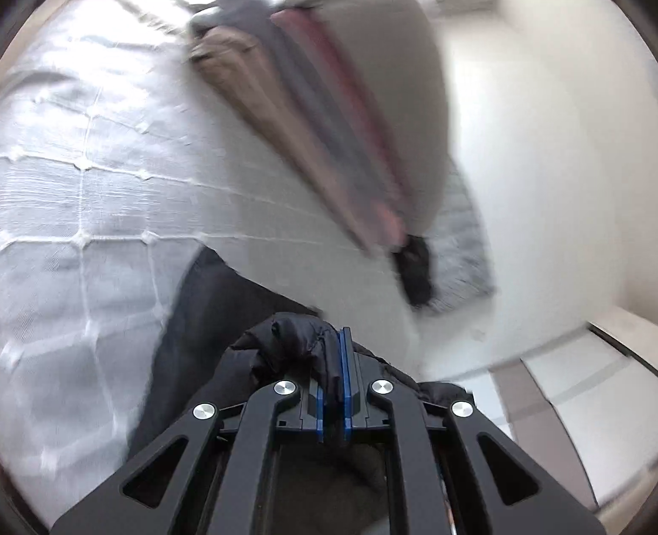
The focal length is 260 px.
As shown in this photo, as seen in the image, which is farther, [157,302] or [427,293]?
[427,293]

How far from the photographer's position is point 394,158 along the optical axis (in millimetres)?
595

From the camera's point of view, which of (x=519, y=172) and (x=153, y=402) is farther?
(x=519, y=172)

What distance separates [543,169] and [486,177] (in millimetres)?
535

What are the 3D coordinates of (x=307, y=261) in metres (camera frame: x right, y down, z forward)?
(-0.039, -0.011, 0.475)

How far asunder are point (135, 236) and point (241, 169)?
0.782ft

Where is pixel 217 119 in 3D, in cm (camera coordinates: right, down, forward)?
(-17.6, -23.5, 34.1)

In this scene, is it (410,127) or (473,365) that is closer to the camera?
(410,127)

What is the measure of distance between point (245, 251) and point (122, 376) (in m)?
0.224

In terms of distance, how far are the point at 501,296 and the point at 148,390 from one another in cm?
206.5

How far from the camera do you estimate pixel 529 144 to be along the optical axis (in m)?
1.414

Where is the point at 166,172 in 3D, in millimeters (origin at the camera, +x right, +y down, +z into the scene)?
(-167, -99, 220)

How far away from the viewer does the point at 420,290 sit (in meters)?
1.266

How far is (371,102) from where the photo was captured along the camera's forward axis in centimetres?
45.9

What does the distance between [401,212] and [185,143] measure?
25.83 inches

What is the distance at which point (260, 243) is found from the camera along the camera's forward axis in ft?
1.188

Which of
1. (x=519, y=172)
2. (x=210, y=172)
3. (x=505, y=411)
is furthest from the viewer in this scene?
(x=519, y=172)

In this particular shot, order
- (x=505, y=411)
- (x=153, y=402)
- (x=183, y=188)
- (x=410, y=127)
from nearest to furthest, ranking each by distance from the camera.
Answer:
(x=153, y=402), (x=183, y=188), (x=410, y=127), (x=505, y=411)

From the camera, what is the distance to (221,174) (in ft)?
1.041

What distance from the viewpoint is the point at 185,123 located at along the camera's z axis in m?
0.267

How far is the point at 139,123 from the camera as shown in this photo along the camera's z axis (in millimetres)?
190

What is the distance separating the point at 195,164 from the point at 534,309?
2188mm

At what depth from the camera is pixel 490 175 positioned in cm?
158.5
